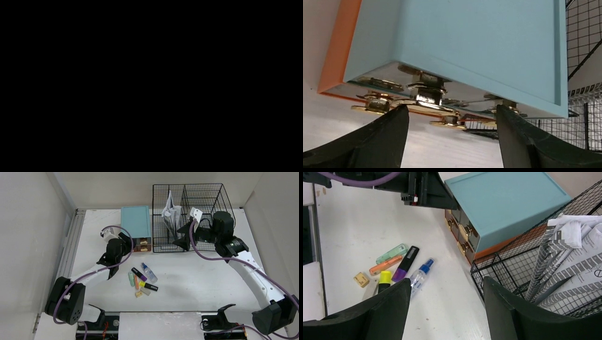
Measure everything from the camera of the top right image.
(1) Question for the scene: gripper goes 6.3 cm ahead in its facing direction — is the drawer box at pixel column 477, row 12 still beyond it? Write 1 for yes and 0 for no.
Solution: 0
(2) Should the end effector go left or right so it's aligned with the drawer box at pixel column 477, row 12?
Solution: right
